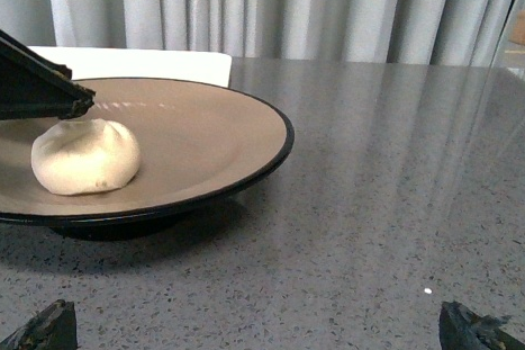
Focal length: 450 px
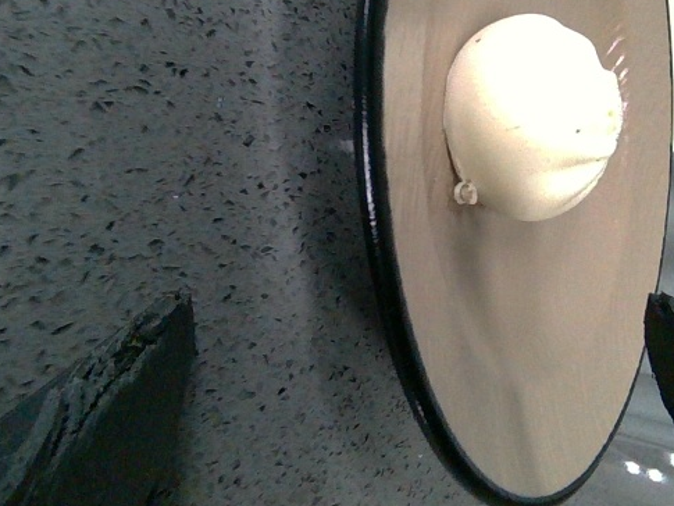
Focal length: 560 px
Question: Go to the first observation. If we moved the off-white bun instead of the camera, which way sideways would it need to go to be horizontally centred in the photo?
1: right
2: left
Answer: 1

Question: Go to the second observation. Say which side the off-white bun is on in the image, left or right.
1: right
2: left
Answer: 1

